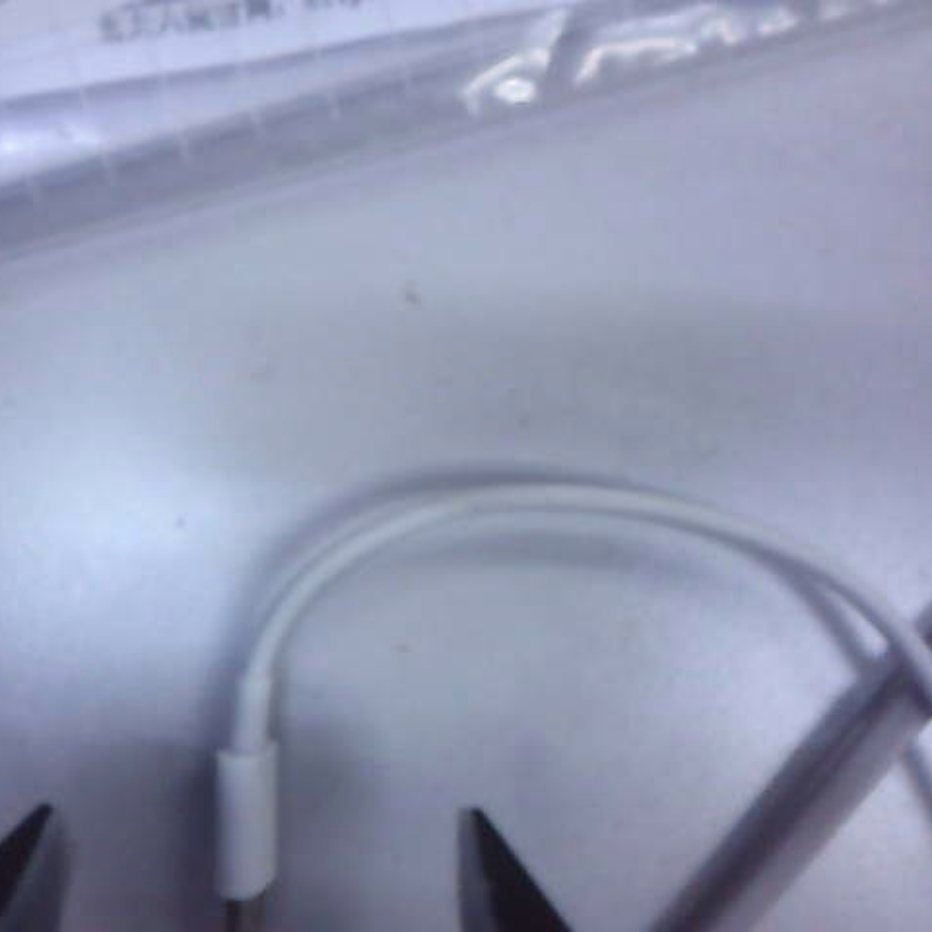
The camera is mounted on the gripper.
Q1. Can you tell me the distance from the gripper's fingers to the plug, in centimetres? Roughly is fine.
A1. 3 cm

